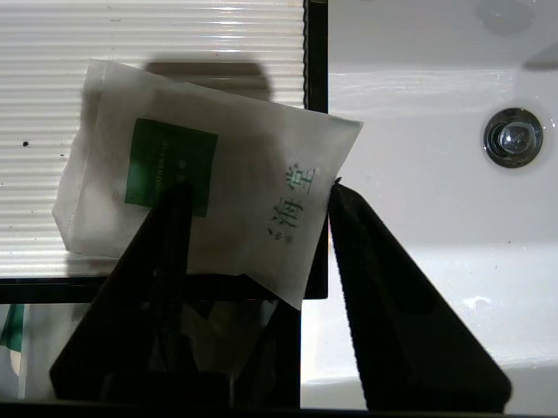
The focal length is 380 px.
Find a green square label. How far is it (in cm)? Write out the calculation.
Location: (172, 152)
Endpoints: (130, 160), (210, 174)
Size in the image = √((210 - 130)² + (174 - 160)²) = 81 px
Physical size ≈ 2.9 cm
Distance from the camera = focal length · physical size / size in the image = 380 · 2.9 / 81 = 13.6 cm
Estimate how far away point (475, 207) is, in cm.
35.9
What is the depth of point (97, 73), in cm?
13.3
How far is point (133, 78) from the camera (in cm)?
12.9
